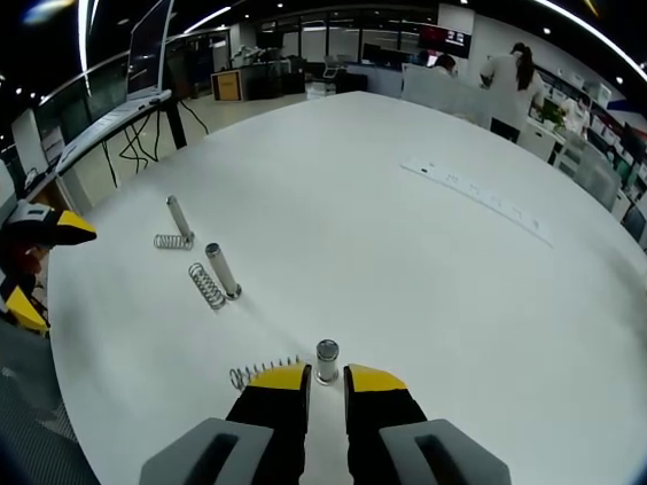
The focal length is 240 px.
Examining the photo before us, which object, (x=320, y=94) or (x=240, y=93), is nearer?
(x=240, y=93)

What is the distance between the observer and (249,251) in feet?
0.787

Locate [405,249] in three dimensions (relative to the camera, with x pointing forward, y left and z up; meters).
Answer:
(0.244, -0.085, -0.006)

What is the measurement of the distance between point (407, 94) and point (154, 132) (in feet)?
13.701

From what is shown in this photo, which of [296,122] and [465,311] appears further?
[296,122]

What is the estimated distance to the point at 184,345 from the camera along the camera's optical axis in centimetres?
16.5

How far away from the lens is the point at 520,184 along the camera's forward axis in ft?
1.278

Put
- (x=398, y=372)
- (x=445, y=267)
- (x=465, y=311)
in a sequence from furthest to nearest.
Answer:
(x=445, y=267), (x=465, y=311), (x=398, y=372)

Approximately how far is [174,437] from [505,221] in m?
0.455

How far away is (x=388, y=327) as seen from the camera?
0.182 meters

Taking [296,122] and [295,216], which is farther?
[296,122]

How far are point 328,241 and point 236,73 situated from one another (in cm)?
506.5

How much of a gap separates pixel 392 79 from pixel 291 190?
4541mm

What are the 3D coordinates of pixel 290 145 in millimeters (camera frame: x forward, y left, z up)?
(437, 62, 187)

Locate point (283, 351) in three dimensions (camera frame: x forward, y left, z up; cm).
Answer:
(16.8, 3.0, -8.1)

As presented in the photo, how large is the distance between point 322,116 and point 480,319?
58.8 centimetres

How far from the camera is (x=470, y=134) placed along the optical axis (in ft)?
1.932

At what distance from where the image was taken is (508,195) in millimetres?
346

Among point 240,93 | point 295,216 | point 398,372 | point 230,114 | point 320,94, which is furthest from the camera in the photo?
point 320,94

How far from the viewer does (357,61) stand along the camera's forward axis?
4.220 metres

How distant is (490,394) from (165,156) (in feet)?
2.215

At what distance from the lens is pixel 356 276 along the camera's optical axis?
21.9cm

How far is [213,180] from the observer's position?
348 mm
